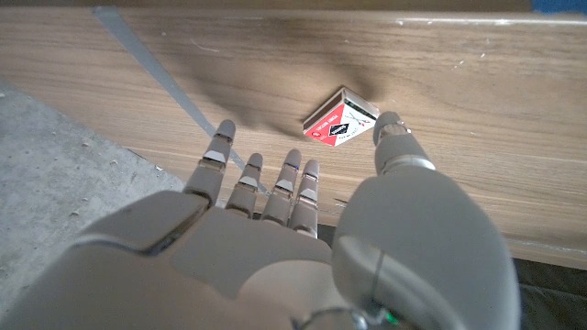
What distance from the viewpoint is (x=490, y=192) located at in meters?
0.25

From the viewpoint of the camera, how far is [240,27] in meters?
0.12

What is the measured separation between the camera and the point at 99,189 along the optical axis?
1.081ft

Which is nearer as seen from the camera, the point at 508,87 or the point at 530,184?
the point at 508,87

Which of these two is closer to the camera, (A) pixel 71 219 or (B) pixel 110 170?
(A) pixel 71 219

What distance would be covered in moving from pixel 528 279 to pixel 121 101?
3.584ft

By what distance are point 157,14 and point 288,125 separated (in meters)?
0.12

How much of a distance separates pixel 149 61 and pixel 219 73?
5.4 centimetres

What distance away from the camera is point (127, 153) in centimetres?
36.7

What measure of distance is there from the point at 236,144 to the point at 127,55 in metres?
0.13

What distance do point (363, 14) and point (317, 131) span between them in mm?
87

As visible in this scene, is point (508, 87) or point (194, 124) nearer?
point (508, 87)

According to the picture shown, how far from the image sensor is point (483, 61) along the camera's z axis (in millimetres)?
108

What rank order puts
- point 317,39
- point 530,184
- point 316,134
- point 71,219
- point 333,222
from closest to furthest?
point 317,39 → point 316,134 → point 530,184 → point 71,219 → point 333,222

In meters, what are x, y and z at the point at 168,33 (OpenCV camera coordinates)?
(-0.081, -0.080, 0.127)

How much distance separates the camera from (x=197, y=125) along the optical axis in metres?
0.23

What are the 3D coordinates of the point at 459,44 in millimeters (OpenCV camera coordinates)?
(81, -59, 102)

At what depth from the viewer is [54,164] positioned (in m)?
0.27

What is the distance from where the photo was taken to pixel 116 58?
15.5 centimetres

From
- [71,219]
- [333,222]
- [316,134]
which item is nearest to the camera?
[316,134]

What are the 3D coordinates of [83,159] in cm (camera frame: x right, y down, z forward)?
(-31.8, -1.7, 30.4)

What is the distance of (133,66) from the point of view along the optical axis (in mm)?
160

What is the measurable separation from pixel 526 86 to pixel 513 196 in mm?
207
